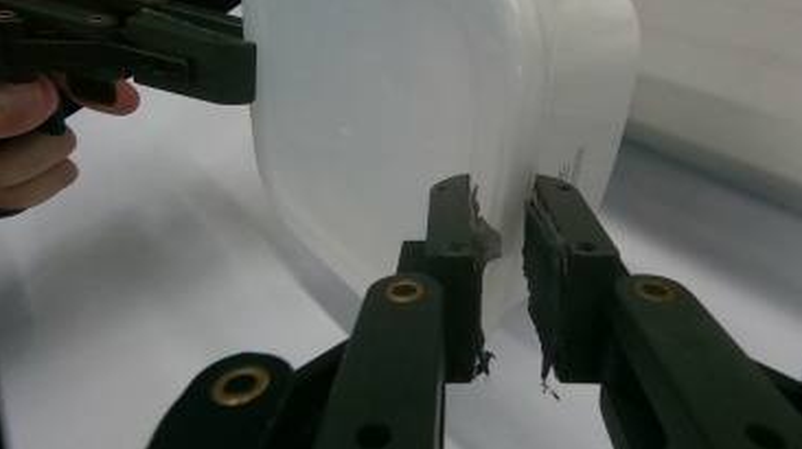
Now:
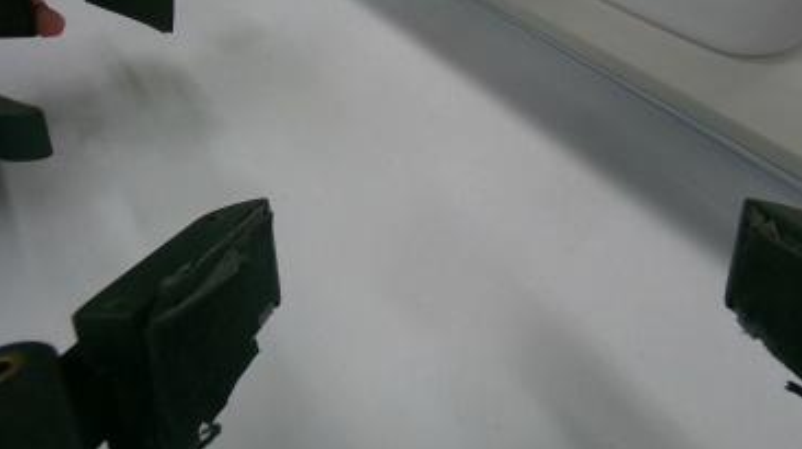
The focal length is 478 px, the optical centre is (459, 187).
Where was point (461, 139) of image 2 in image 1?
hidden
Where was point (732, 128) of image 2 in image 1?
[684, 141]
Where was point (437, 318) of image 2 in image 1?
hidden
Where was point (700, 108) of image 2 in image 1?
[654, 128]
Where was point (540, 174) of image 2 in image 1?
hidden
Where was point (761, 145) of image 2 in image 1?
[710, 152]
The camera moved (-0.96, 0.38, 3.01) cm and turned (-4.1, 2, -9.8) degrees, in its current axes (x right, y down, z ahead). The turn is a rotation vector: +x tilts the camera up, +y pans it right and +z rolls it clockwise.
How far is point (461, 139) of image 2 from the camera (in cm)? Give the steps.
Match in image 1: hidden, so can't triangulate
Depth ~ 21.7 cm
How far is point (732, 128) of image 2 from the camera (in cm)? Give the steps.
Match in image 1: (684, 141)
Lens distortion: small
Without the rotation = (684, 141) rotated by (4.1, -2, 9.8) degrees = (673, 145)
Shift in x = 673 - 732 = -59 px
Pixels from centre = 673 - 459 = 214 px
Depth = (focal length * move right - pixels from centre * move ahead) / shift = (478 * (-0.96) - 214 * 3.01) / (-59) = (-458.88 - 644.14) / (-59) = -1103.02 / (-59) = 18.7 cm
